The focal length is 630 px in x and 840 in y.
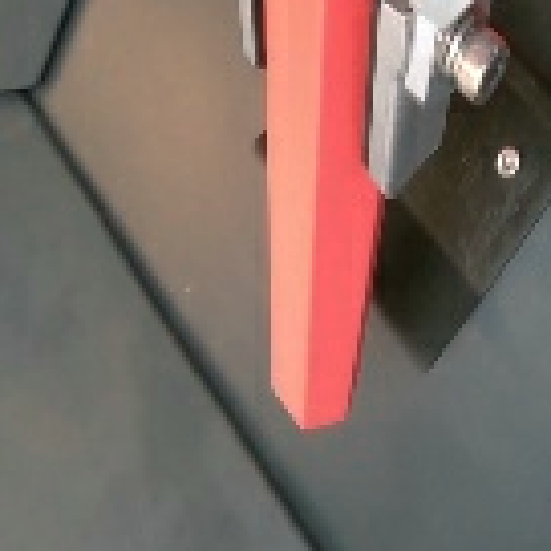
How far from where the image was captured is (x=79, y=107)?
1.415 ft

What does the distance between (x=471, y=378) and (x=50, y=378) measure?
24.5cm

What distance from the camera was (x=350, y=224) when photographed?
0.16 metres

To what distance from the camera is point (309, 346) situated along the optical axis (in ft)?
0.64

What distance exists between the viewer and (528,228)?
11.13 inches

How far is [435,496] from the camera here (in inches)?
13.02

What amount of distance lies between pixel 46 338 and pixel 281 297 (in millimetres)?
250

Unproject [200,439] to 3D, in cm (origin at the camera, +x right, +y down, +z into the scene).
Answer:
(-4.4, 7.2, 38.0)

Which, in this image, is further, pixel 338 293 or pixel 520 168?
pixel 520 168

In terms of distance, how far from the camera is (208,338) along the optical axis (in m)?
0.40

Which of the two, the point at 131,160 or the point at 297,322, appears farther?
the point at 131,160

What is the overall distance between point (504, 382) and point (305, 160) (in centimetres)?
20.0

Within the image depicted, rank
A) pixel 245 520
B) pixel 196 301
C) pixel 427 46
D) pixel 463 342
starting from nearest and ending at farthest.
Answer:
pixel 427 46 → pixel 463 342 → pixel 245 520 → pixel 196 301

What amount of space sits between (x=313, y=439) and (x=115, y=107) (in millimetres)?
204

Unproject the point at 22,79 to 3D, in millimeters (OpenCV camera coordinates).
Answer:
(-175, -102, 439)

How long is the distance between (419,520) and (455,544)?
20mm

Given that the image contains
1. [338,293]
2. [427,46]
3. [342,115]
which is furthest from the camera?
[338,293]

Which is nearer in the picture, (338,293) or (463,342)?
(338,293)

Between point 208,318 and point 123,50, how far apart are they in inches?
5.53

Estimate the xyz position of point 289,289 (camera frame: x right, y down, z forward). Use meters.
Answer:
(0.004, 0.003, 0.185)

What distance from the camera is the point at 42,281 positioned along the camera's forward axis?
16.12 inches

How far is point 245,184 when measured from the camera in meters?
0.37

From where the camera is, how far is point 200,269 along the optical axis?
394 mm
